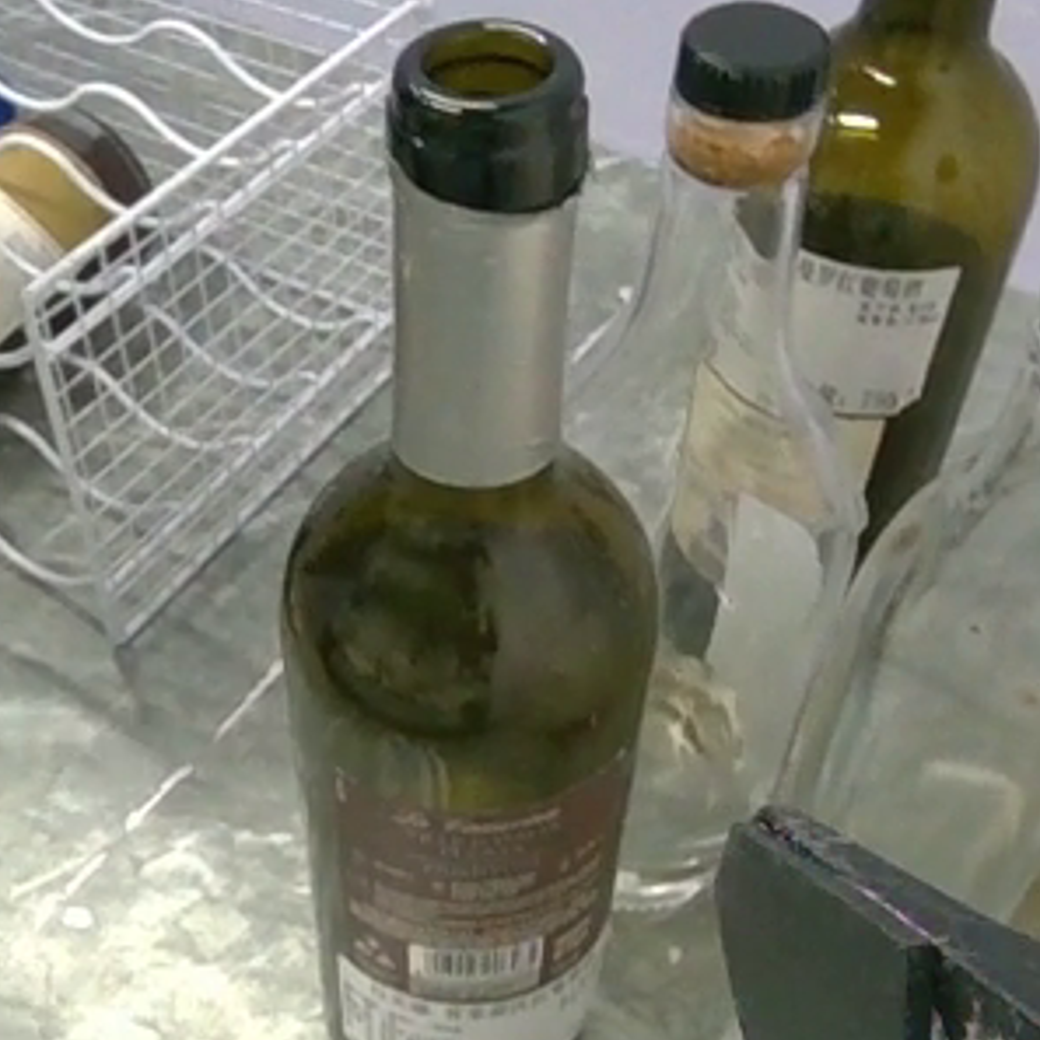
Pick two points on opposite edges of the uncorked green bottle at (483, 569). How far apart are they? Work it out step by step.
Actual span: about 6.8 cm
Edge pixels: (285, 569), (649, 569)
Span in pixels = 649 - 285 = 364 px
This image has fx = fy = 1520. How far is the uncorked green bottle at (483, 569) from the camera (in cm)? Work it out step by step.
Depth = focal length * actual span / span in pixels = 1520 * 6.8 / 364 = 28.4 cm
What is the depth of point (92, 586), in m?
0.548
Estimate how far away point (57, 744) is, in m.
0.503
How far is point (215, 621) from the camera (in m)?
0.534
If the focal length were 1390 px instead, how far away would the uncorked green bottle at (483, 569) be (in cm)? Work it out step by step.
Depth = focal length * actual span / span in pixels = 1390 * 6.8 / 364 = 26.0 cm
